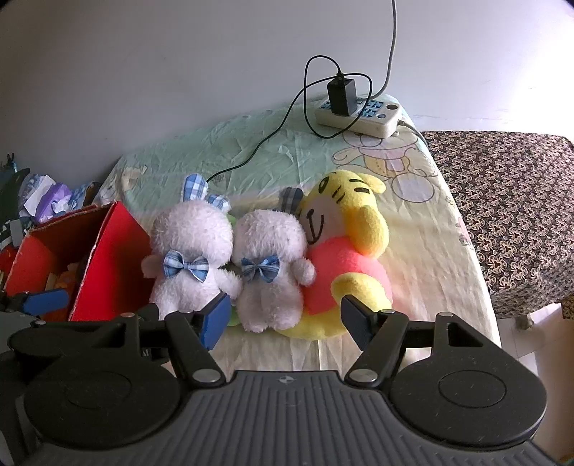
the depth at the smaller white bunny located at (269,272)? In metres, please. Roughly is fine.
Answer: 0.23 metres
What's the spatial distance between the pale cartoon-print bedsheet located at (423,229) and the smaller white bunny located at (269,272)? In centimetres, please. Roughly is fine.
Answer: 21 centimetres
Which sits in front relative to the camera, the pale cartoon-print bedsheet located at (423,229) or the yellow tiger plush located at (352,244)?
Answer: The yellow tiger plush
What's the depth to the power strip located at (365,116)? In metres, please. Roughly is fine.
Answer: 0.44 metres
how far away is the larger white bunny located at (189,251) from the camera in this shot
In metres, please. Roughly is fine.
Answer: 0.21 metres
